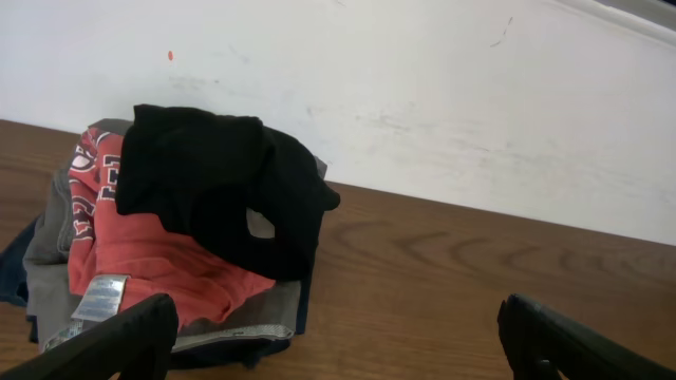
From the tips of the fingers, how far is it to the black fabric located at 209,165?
20.8 centimeters
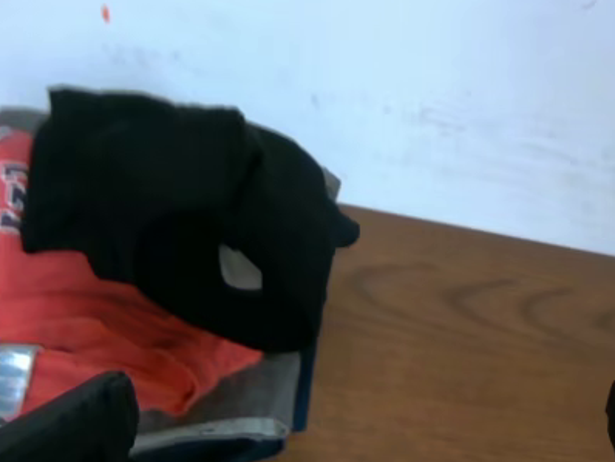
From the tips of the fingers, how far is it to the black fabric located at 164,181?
20.6 centimeters
